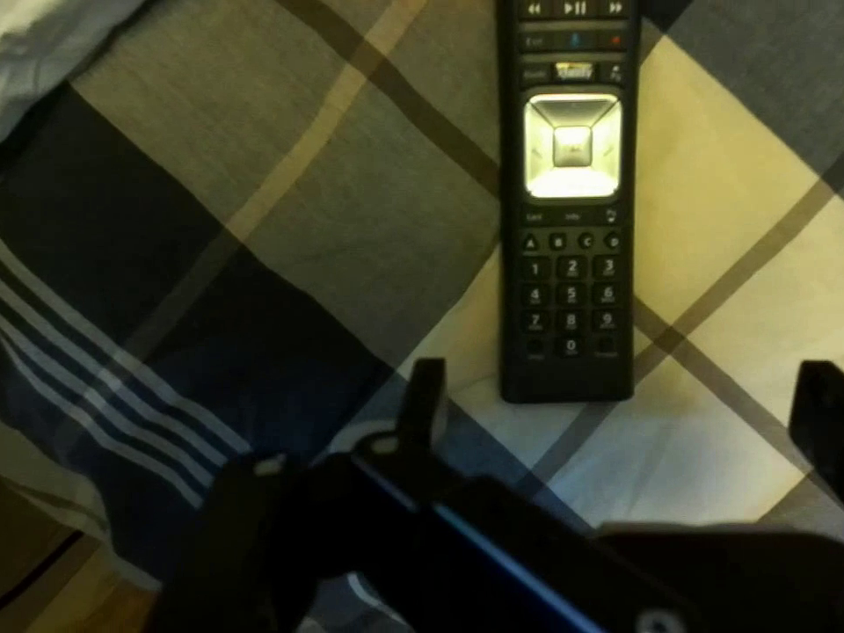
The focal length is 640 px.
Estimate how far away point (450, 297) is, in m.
0.24
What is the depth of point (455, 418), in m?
0.25
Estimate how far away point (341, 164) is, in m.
0.23
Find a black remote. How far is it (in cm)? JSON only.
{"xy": [566, 38], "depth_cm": 21.8}
